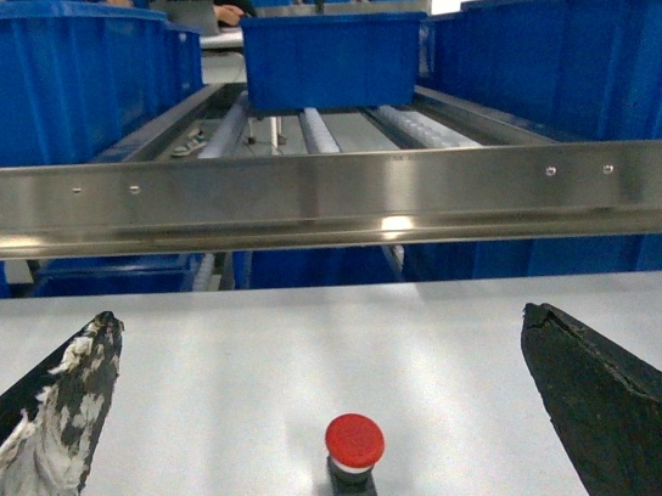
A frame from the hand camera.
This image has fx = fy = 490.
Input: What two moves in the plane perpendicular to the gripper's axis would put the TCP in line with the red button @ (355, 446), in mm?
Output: 39 millimeters right / 218 millimeters down
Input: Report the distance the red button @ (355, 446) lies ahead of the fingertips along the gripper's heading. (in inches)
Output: roughly 4.7 inches
